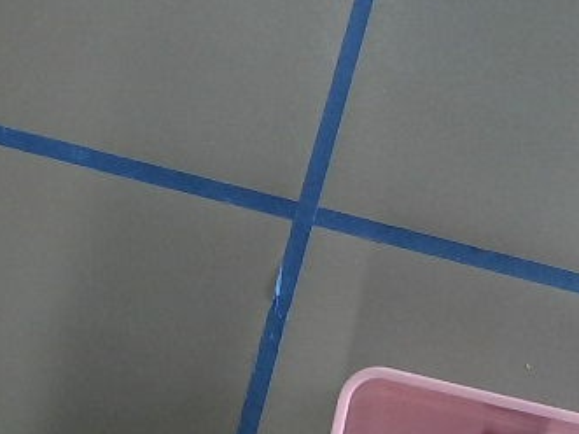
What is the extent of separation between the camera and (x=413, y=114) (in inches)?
16.65

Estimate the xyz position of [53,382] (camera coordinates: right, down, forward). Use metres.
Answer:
(-0.116, 0.081, 0.403)

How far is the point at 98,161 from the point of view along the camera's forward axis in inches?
16.65

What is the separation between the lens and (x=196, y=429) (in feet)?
1.30

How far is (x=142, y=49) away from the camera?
1.423 feet

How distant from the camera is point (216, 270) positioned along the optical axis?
1.348 feet

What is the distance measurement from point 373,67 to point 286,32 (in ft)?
0.17

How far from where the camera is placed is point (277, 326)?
1.329 feet

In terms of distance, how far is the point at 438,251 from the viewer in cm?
40.9

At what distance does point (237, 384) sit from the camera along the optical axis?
1.315 ft

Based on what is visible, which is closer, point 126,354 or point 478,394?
point 478,394

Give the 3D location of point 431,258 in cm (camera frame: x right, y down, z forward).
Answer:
(7.2, 2.1, 40.9)

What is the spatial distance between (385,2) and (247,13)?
0.244 ft

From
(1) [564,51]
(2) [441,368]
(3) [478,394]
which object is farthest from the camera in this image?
(1) [564,51]

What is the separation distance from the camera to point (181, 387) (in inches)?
15.80

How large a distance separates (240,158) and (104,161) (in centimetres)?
7.0

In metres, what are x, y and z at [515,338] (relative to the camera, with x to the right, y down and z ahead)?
(0.113, 0.061, 0.400)

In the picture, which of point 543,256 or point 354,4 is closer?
point 543,256

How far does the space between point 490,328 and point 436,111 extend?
4.57 inches

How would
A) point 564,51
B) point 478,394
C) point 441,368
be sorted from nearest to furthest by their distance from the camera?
point 478,394, point 441,368, point 564,51

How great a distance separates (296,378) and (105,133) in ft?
0.53

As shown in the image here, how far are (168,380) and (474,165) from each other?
19.0 centimetres

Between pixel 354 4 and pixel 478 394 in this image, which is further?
pixel 354 4
